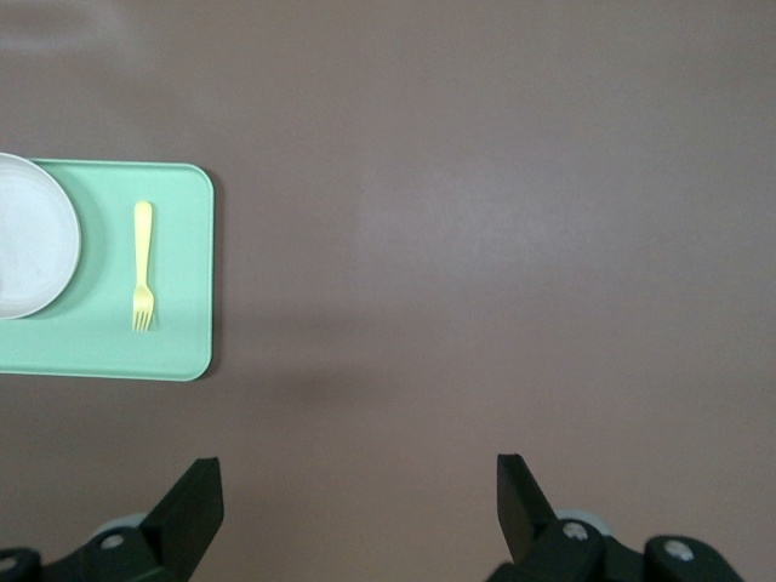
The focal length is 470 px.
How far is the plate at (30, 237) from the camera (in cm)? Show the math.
Actual span ≈ 17.2 cm
Edge pixels: (40, 167), (40, 309)
Apparent span = 309 - 167 = 142 px
Distance = focal length × actual span / apparent span = 470 × 17.2 / 142 = 56.9 cm
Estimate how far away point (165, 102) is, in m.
0.567
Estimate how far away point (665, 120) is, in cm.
55.5
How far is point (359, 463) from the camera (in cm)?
59.0
